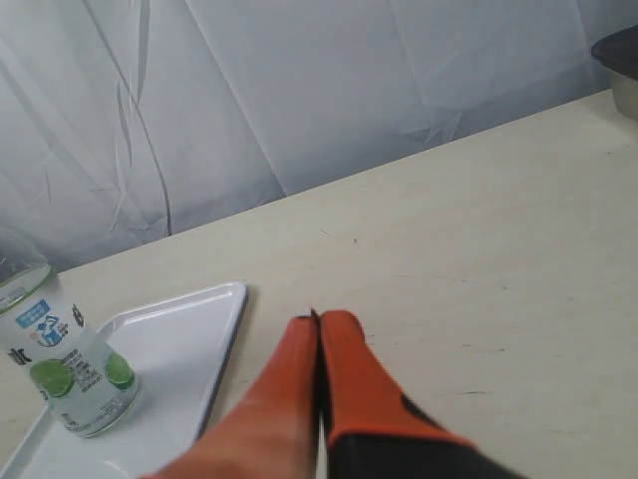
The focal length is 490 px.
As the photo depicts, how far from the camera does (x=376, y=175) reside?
0.662 meters

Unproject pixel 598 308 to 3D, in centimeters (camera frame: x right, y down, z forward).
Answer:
(19.5, 6.2, 34.4)

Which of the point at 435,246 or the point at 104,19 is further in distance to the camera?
the point at 104,19

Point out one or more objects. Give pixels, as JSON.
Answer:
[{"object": "water bottle", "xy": [60, 370]}]

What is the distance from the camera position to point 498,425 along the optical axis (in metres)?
0.298

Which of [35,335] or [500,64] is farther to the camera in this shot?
[500,64]

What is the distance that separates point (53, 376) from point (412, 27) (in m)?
0.553

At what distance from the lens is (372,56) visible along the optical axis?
657mm

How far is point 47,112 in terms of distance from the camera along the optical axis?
736 mm

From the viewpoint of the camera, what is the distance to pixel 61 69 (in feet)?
2.290

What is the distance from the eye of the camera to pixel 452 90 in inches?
26.59

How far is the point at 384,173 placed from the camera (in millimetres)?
659

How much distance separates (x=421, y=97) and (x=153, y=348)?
1.538 feet

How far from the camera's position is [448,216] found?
1.676 feet

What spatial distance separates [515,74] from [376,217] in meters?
0.287

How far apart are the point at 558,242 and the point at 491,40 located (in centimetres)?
33.5

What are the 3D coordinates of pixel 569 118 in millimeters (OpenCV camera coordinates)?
(299, -120, 589)
